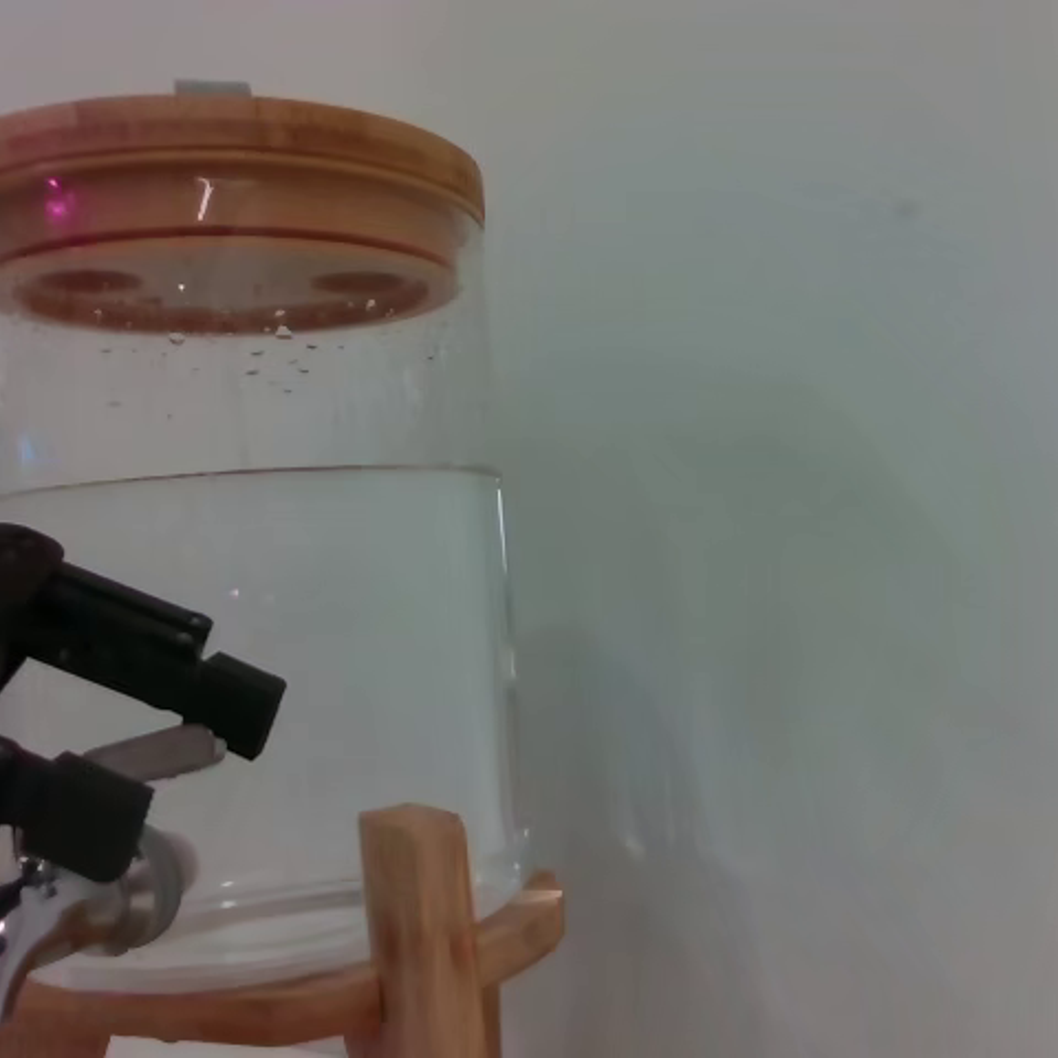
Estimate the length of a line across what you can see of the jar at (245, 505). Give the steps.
Actual size ≈ 22.1 cm
Opposite edges: (220, 96), (276, 978)
Size in pixels = sqrt((276 - 220)^2 + (978 - 96)^2) = 884 px
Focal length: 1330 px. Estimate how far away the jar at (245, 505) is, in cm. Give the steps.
Distance = focal length * actual size / size in pixels = 1330 * 22.1 / 884 = 33.3 cm
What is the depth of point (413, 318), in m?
0.379
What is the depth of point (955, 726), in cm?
43.9
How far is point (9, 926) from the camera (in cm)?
30.0
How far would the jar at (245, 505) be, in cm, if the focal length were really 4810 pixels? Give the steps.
Distance = focal length * actual size / size in pixels = 4810 * 22.1 / 884 = 120.2 cm
